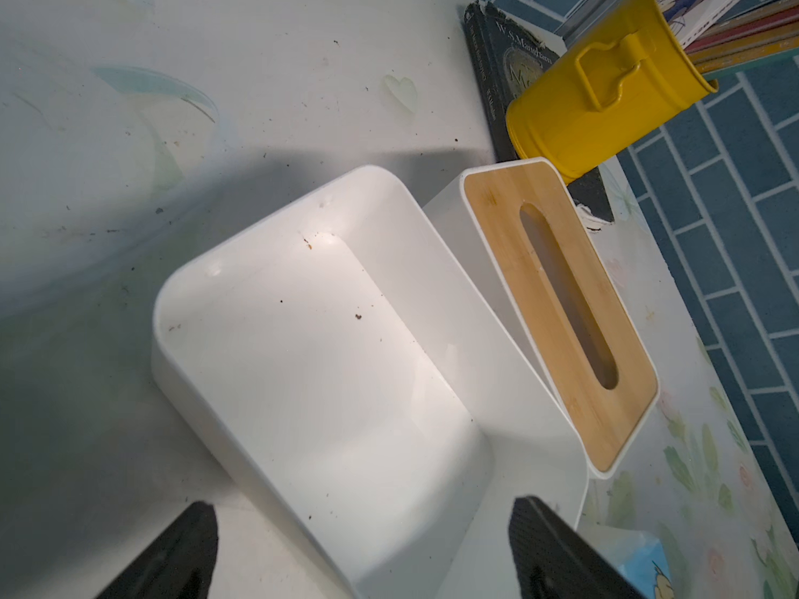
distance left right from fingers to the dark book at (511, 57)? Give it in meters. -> Right by 0.153 m.
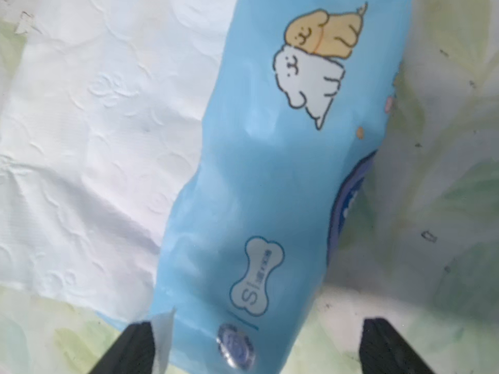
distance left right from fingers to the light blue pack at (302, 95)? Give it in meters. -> Right by 0.016 m.
